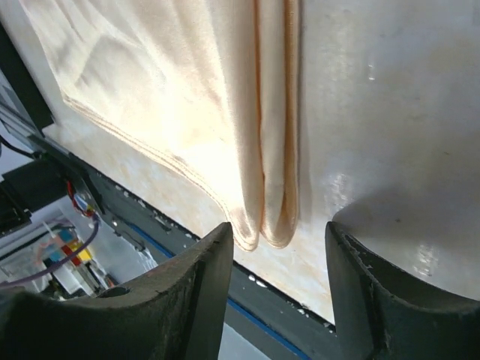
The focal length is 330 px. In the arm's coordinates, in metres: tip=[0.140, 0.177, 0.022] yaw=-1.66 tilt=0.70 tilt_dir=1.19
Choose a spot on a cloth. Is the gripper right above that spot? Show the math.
Cloth: pixel (174, 69)
Spot straight below the gripper: (287, 219)
Offset right in the picture ~ -0.063 m
Offset up in the picture ~ 0.057 m
Picture right, in the arm's axes = (cos(yaw), sin(yaw)) = (cos(-1.66), sin(-1.66)) = (-0.089, -0.996)
Picture up, in the arm's axes = (-sin(yaw), cos(yaw)) = (0.996, -0.089)
Move = offset right * picture right + offset up * picture up = -0.063 * (-0.089, -0.996) + 0.057 * (0.996, -0.089) = (0.062, 0.058) m
Goal = tip + move = (0.140, 0.177) + (0.062, 0.058) = (0.202, 0.235) m
Length of the move = sqrt(0.062**2 + 0.058**2) = 0.085 m
Lined up (within 0.02 m)? 0.085 >= 0.02, so no
